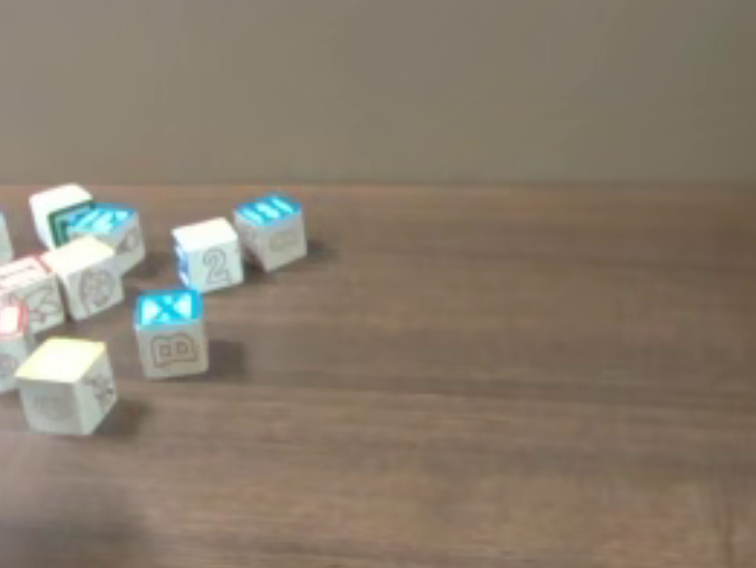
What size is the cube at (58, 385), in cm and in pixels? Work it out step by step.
Real span ~ 3.9 cm
Edge pixels: (18, 385), (114, 385)
Span in pixels = 114 - 18 = 96 px
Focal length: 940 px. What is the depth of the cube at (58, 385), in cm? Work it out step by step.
Distance from the camera = focal length * real span / span in pixels = 940 * 3.9 / 96 = 38.2 cm
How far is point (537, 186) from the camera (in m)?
0.614
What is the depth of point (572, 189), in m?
0.607
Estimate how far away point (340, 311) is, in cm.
48.7
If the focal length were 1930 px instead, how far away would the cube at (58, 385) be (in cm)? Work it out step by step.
Distance from the camera = focal length * real span / span in pixels = 1930 * 3.9 / 96 = 78.4 cm
